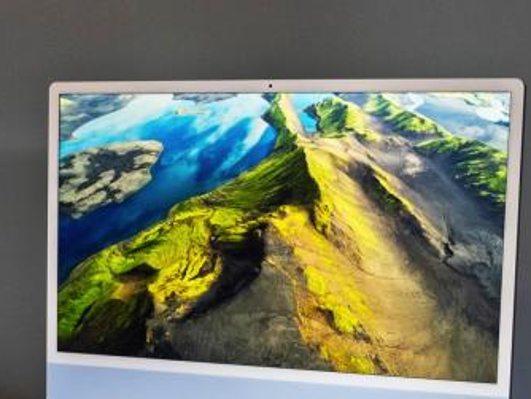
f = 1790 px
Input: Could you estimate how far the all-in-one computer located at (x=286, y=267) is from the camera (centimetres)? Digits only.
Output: 190.1
